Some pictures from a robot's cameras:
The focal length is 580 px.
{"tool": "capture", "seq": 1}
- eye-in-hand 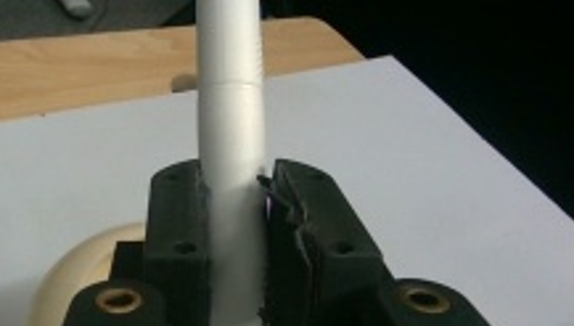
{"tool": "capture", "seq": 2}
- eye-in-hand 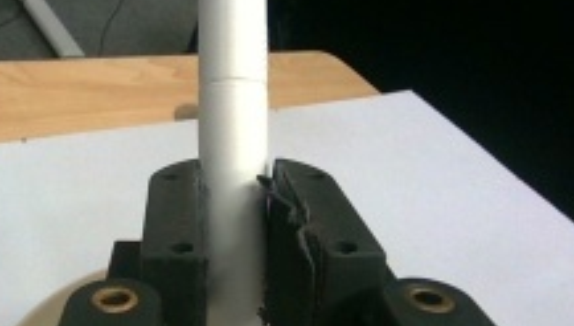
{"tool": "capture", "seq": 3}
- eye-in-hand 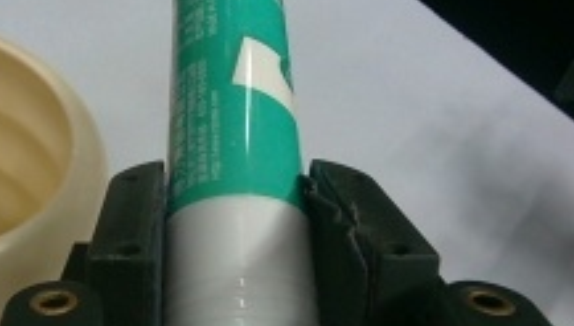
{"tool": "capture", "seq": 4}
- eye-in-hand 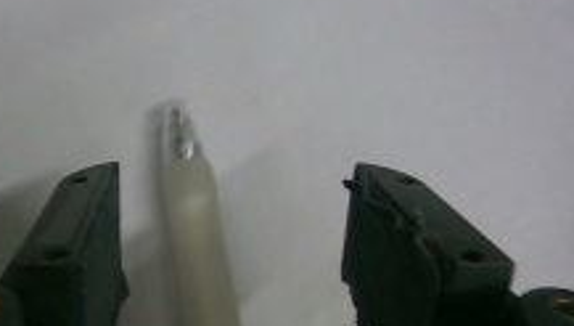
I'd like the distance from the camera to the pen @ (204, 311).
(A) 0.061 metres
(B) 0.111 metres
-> B
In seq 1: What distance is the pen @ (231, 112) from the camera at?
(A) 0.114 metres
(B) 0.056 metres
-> A
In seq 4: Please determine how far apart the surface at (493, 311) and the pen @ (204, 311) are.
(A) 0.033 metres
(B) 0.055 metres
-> B
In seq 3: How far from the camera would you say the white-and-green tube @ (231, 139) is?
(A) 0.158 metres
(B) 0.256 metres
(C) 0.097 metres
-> C
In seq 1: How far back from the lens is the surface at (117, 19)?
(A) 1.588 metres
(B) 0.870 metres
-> A
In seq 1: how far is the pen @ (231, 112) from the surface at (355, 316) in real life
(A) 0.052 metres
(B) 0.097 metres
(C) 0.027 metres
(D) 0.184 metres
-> A
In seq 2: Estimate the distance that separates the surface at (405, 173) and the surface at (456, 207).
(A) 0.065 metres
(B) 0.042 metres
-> B
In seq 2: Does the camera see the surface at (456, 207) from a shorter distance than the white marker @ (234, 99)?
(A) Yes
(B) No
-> B
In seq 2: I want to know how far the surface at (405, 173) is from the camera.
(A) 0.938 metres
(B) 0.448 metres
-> B
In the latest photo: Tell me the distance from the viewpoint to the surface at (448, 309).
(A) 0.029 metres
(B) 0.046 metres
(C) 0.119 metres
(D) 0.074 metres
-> D
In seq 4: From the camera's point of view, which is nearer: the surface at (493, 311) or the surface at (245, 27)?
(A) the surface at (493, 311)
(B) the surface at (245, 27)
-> A
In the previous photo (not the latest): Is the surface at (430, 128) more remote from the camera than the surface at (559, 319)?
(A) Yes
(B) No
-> A
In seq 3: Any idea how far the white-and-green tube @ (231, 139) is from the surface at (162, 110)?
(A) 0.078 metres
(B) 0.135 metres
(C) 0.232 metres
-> C
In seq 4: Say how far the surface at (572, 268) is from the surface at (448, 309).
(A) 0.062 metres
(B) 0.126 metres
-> B
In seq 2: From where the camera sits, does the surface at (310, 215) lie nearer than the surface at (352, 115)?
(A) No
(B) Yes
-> B
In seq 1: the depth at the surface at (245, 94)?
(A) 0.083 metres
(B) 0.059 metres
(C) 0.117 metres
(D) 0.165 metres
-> C
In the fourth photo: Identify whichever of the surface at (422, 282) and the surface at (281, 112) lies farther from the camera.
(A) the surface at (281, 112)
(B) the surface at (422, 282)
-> A
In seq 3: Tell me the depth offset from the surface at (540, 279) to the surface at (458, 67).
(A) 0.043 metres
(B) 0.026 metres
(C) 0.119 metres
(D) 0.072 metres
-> C
